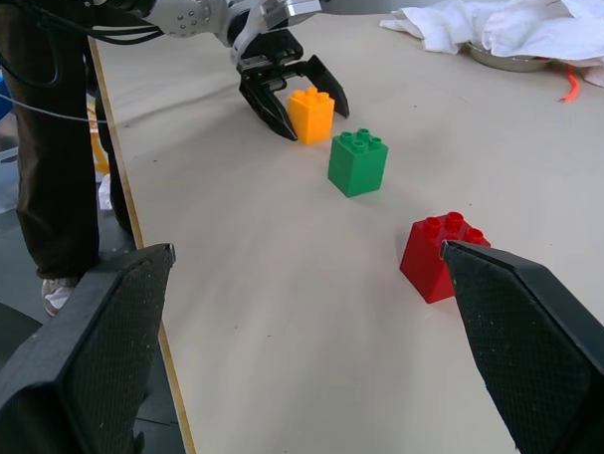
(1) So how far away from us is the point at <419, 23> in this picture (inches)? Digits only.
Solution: 25.8
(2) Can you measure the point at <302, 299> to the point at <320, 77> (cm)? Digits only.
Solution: 27.0
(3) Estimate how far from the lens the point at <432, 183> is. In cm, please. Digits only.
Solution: 32.3
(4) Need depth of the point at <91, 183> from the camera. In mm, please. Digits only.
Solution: 953
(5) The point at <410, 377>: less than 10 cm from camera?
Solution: no
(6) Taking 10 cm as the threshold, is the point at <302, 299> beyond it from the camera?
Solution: yes
